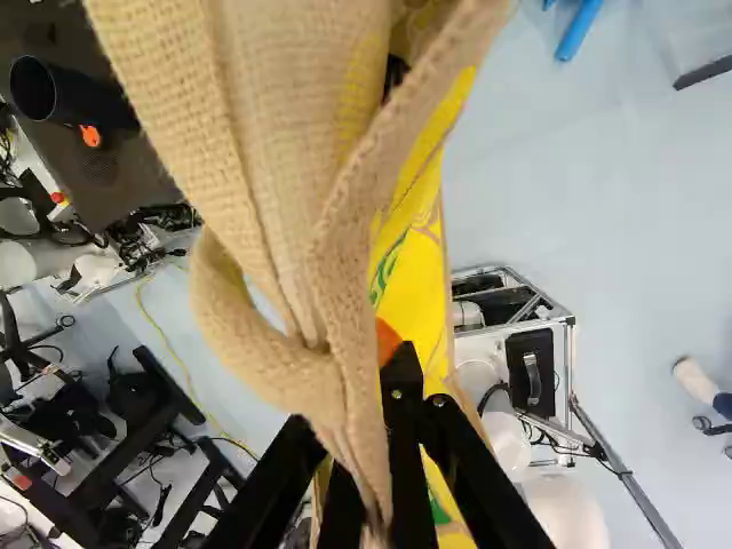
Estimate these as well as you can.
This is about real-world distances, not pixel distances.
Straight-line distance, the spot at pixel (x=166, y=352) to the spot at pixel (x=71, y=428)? 0.79 m
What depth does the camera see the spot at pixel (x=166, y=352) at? 1.57 m
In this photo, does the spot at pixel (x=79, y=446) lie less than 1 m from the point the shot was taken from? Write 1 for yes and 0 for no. 0
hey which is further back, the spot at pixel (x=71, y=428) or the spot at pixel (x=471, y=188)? the spot at pixel (x=71, y=428)
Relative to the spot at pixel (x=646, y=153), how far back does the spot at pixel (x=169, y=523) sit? 0.43 m
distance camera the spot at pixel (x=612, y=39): 0.90 m
